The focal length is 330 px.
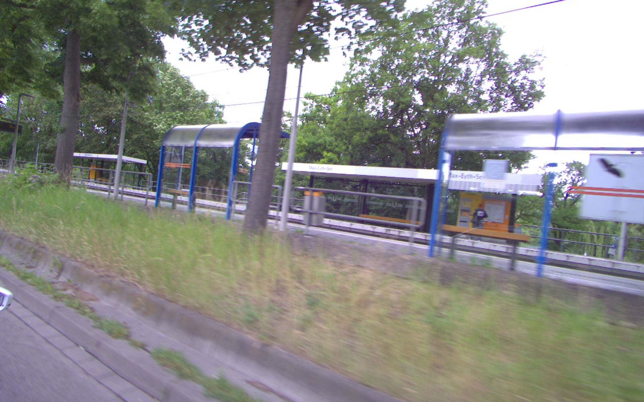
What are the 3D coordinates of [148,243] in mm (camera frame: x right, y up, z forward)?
(-2224, -411, 4194)

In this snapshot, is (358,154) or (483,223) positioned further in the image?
(358,154)

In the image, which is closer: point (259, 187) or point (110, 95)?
point (259, 187)

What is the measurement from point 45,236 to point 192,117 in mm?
30963

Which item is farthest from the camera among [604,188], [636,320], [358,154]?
[358,154]

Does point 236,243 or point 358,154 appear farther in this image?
point 358,154

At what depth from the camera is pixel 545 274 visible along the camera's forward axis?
4.68 m

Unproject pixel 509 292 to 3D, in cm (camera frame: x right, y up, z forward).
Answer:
(250, -107, 445)

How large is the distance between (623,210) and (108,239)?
6.48 meters

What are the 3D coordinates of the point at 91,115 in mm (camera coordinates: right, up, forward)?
(-22149, 8731, 31567)

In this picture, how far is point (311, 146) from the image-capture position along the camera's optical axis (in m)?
25.6

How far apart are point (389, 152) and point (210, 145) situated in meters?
16.5

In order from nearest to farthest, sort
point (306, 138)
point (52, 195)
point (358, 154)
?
point (52, 195) < point (358, 154) < point (306, 138)

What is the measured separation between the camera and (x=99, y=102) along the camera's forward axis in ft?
110

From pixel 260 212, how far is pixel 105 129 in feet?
113

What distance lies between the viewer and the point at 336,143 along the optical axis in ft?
83.1

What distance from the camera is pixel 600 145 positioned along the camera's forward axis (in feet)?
14.1

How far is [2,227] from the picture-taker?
231 inches

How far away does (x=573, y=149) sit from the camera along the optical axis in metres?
4.48

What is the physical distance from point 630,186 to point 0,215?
1005cm

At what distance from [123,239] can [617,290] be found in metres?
6.57

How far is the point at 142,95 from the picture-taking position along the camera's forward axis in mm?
8700

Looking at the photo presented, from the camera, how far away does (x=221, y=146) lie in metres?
8.14
